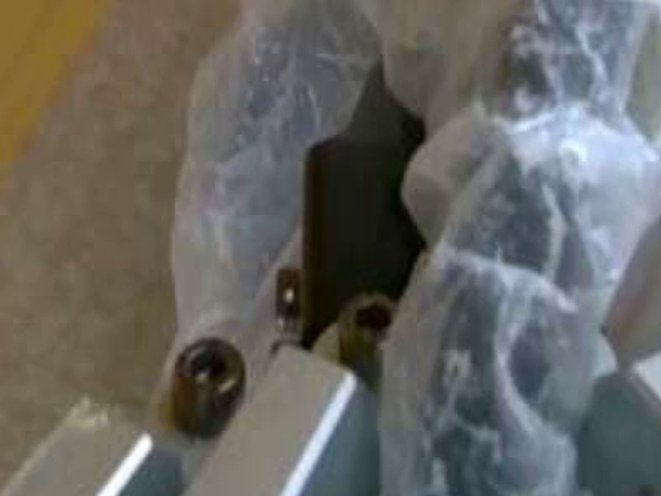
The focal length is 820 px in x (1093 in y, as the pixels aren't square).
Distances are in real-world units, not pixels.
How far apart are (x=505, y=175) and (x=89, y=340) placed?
14.02 inches

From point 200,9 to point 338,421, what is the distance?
1.251 feet

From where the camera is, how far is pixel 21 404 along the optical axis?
16.22 inches

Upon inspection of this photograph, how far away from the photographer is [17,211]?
42.8 cm

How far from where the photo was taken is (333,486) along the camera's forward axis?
0.291ft

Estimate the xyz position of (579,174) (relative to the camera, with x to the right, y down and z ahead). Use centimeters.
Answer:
(2.8, -0.6, 9.3)

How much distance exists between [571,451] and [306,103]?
7.5 centimetres

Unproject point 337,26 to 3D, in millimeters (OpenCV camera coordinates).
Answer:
(1, -30, 147)

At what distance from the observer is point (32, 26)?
0.404 metres

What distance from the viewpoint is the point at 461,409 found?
0.297 feet

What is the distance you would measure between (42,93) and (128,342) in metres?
0.110

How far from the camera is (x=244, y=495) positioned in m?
0.080

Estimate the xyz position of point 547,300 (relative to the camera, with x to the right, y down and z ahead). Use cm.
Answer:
(2.4, 0.4, 9.2)

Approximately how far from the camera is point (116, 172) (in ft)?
1.414

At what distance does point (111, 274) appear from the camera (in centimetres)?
42.2

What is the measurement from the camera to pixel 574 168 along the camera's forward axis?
0.093 meters
